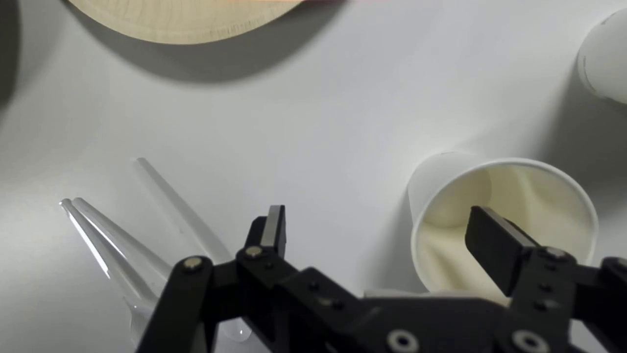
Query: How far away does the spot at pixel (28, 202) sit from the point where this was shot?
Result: 28.2cm.
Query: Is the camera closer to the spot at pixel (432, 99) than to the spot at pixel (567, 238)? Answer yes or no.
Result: No.
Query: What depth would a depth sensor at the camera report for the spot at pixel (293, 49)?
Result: 22.6cm.
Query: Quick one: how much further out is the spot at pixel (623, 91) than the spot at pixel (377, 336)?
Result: 10.5cm.
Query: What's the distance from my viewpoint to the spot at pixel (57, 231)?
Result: 28.5cm.
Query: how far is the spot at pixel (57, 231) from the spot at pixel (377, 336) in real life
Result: 31.3cm.
